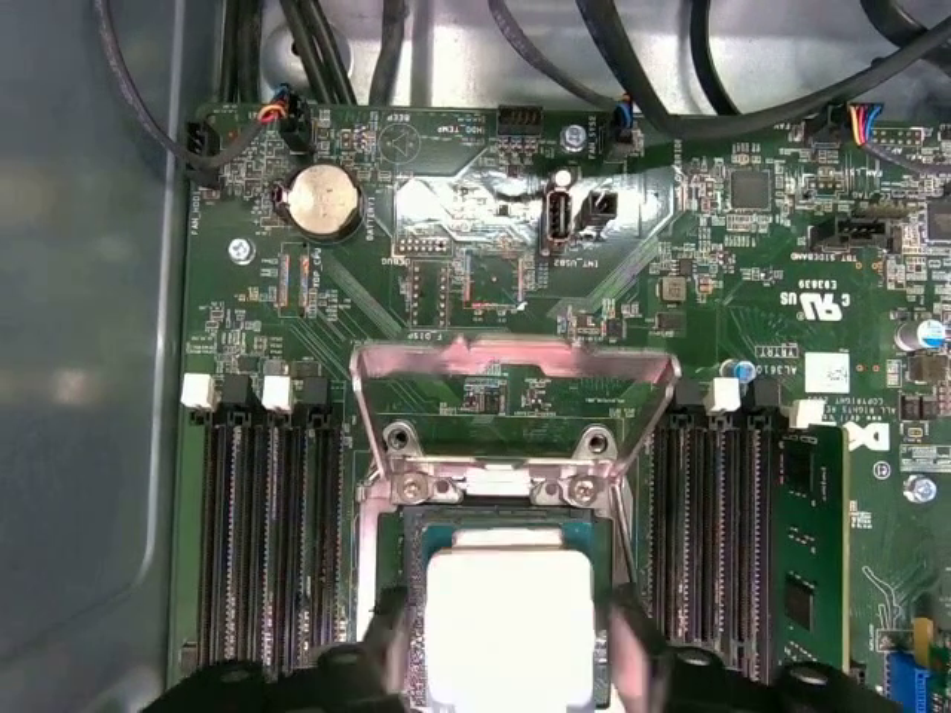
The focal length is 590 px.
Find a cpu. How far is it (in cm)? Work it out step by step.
Location: (508, 632)
Edges: (424, 620), (595, 620)
Apparent size = 595 - 424 = 171 px
Physical size ≈ 4.2 cm
Depth = focal length · physical size / apparent size = 590 · 4.2 / 171 = 14.5 cm
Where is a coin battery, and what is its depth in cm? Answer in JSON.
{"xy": [324, 201], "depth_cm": 16.3}
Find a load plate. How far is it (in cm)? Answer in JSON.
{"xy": [513, 358], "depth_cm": 16.8}
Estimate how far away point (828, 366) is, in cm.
16.8
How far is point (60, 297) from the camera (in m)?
0.122
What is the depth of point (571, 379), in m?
0.168
